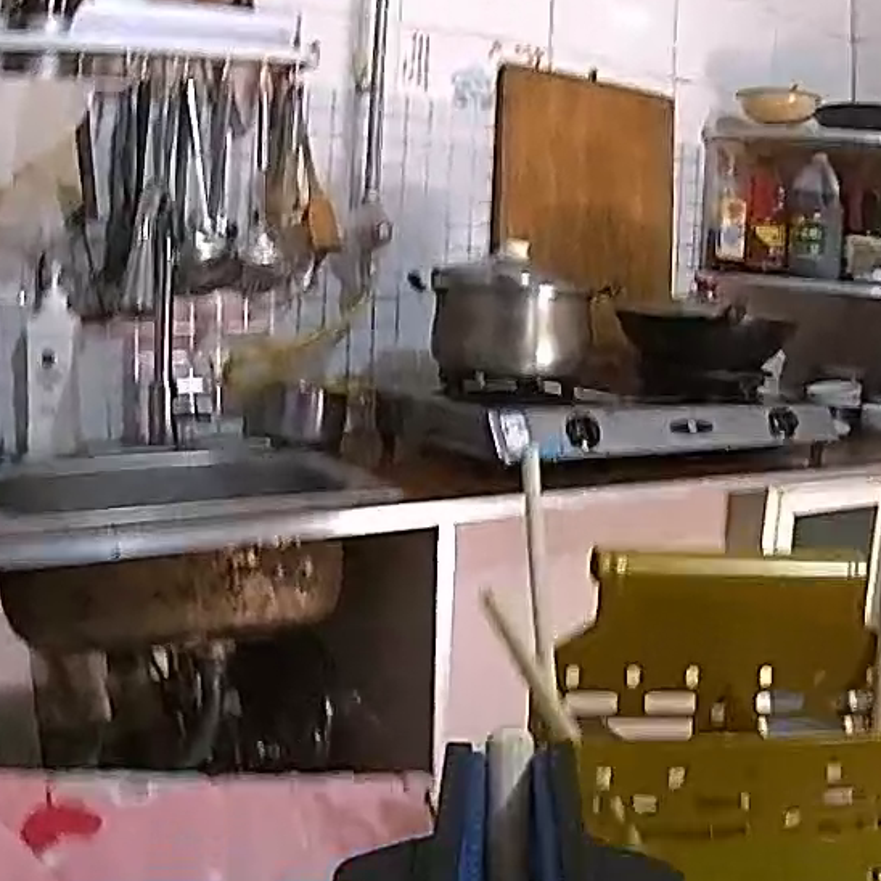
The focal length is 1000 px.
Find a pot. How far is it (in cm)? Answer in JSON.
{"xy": [510, 315], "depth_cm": 142.0}
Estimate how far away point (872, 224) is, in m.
2.04
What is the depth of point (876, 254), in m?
1.97
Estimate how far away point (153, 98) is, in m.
1.35
